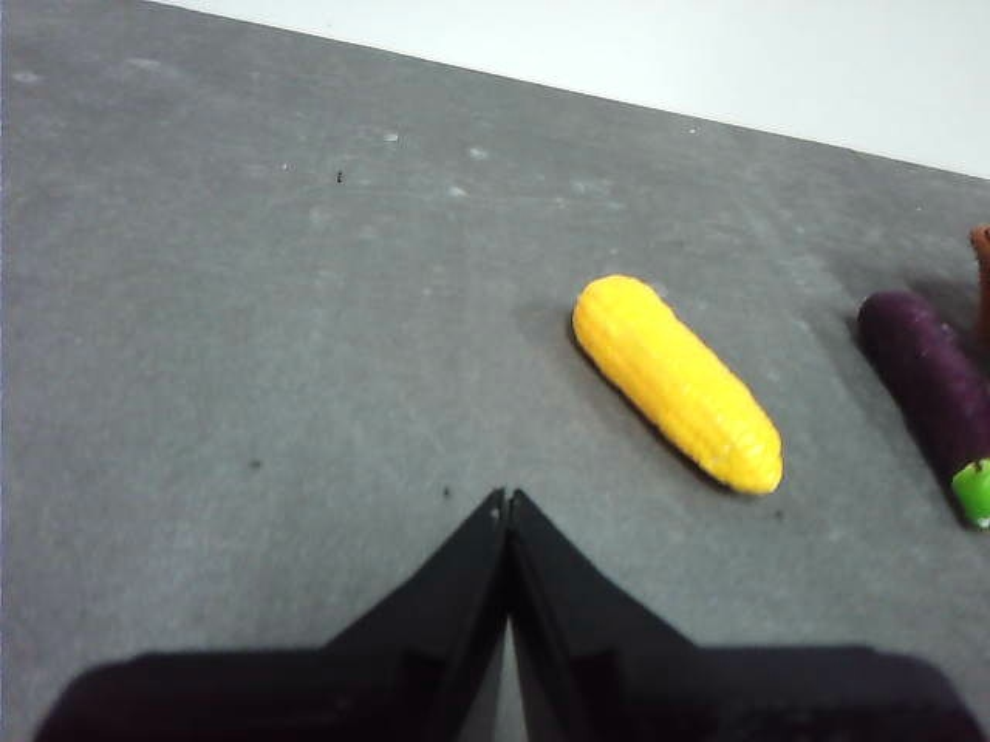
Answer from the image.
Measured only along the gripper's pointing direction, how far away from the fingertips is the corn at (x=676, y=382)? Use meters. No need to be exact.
~0.17 m.
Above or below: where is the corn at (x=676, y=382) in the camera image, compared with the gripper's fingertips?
Above.
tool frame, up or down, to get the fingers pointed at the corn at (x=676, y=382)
Down.
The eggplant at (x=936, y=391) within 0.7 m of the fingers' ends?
Yes.
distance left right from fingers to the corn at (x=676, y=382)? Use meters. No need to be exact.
0.08 m right.
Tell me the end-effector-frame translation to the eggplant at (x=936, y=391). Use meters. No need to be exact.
0.22 m right / 0.07 m down / 0.23 m forward.
